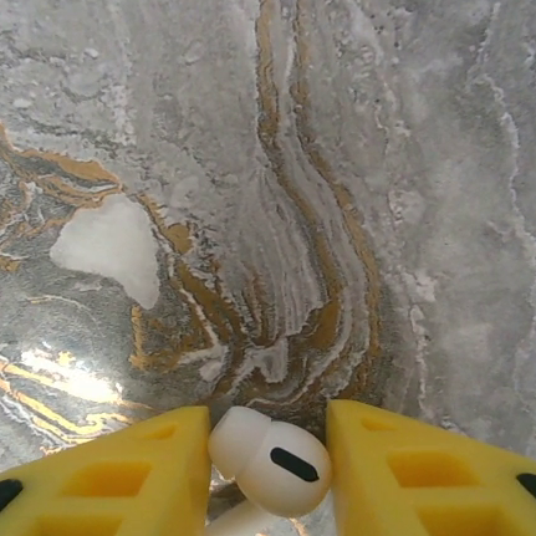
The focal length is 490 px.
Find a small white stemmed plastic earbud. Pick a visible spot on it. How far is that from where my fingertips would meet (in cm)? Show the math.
Where the fingertips would meet: at (268, 425), depth ≈ 9.4 cm
Small white stemmed plastic earbud: at (279, 464), depth ≈ 8.3 cm
Ahead = object depth − fingertip depth = 8.3 − 9.4 = -1.1 cm
Right of the fingertips ≈ 0.2 cm
Down from the fingertips ≈ 0.3 cm
Straight-line distance = √(ahead² + right² + down²) = √((-1.1)² + 0.2² + 0.3²) = 1.2 cm
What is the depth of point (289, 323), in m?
0.09
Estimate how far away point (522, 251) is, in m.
0.09
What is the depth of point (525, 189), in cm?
8.6
